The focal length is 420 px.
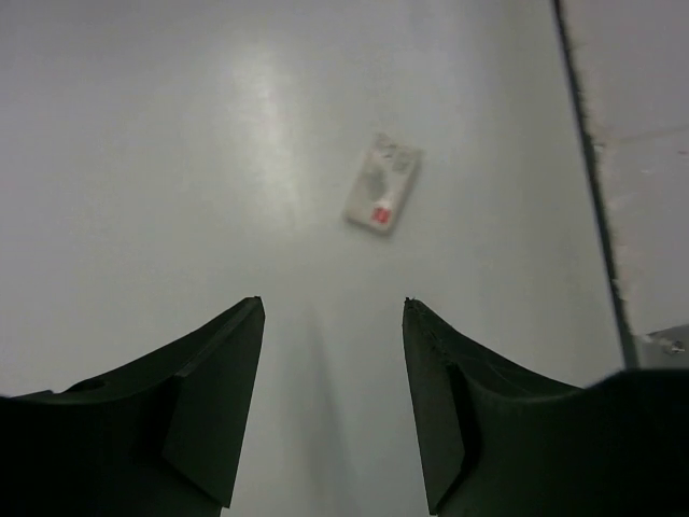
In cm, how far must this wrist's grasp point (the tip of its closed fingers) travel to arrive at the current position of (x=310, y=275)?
12.1

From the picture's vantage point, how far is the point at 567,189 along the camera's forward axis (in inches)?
10.79

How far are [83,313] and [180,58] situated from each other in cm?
17.2

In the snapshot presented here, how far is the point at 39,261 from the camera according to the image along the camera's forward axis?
0.861 ft

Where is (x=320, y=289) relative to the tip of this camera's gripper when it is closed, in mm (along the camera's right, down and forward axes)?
(-11, 1, 120)

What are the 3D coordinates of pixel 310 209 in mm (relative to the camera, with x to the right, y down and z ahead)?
(-24, -31, 268)

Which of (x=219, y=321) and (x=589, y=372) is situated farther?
(x=589, y=372)

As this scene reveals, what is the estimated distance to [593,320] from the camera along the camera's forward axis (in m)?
0.275

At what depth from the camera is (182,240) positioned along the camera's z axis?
26.6 cm

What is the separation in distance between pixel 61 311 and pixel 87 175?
8.8cm

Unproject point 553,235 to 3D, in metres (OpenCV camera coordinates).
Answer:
(0.134, -0.015, 0.274)

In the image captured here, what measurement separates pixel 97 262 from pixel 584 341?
0.317m

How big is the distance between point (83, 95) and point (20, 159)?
5.6 centimetres

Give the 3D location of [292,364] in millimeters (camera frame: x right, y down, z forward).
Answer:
(-36, 67, 268)

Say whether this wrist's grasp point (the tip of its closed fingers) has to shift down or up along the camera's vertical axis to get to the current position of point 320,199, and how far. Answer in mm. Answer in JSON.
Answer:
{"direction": "up", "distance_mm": 56}

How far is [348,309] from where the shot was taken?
0.269 metres

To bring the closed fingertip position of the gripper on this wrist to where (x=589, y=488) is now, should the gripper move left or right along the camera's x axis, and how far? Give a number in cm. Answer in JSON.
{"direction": "right", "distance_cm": 3.2}

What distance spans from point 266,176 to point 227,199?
0.029m

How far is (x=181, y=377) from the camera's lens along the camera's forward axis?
0.269 ft

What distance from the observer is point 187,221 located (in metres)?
0.266

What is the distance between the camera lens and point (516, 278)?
0.273 meters

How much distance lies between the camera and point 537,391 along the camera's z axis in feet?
0.229

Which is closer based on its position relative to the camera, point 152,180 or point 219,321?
point 219,321

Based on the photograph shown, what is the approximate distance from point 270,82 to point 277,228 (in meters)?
0.093

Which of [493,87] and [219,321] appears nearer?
[219,321]
